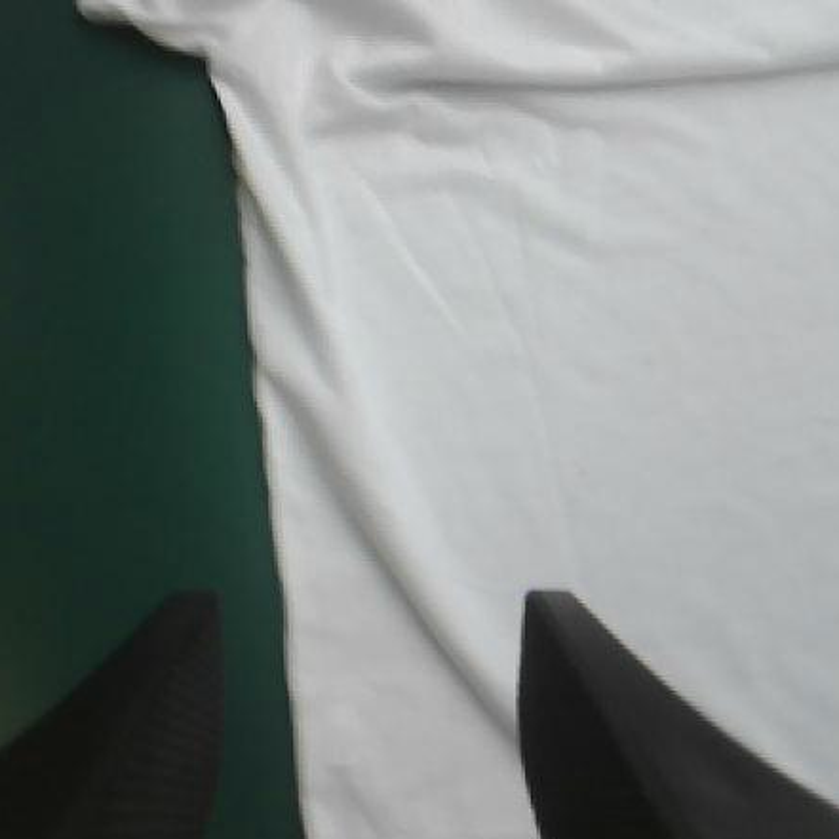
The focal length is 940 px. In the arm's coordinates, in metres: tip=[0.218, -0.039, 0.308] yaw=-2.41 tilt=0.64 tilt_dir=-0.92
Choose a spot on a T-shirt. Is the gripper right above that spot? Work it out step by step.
T-shirt: pixel (624, 381)
Spot straight below the gripper: (338, 668)
Offset right in the picture ≈ 0.117 m
Offset up in the picture ≈ 0.108 m
Picture right, in the arm's axes = (cos(yaw), sin(yaw)) = (cos(-2.41), sin(-2.41)) = (-0.744, -0.668)
Picture up, in the arm's axes = (-sin(yaw), cos(yaw)) = (0.668, -0.744)
Move = offset right * picture right + offset up * picture up = 0.117 * (-0.744, -0.668) + 0.108 * (0.668, -0.744) = (-0.015, -0.159) m
New position = tip + move = (0.218, -0.039) + (-0.015, -0.159) = (0.203, -0.198) m
Length of the move = sqrt((-0.015)^2 + (-0.159)^2) = 0.160 m
Lined up (within 0.02 m)? 0.160 >= 0.02, so no
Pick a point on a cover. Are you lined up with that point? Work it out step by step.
Cover: pixel (415, 343)
Spot straight below the gripper: (338, 668)
Offset right in the picture ≈ 0.032 m
Offset up in the picture ≈ 0.121 m
Picture right, in the arm's axes = (cos(yaw), sin(yaw)) = (cos(-2.41), sin(-2.41)) = (-0.744, -0.668)
Picture up, in the arm's axes = (-sin(yaw), cos(yaw)) = (0.668, -0.744)
Move = offset right * picture right + offset up * picture up = 0.032 * (-0.744, -0.668) + 0.121 * (0.668, -0.744) = (0.057, -0.111) m
New position = tip + move = (0.218, -0.039) + (0.057, -0.111) = (0.275, -0.150) m
Length of the move = sqrt(0.057^2 + (-0.111)^2) = 0.125 m
Lined up (within 0.02 m)? 0.125 >= 0.02, so no
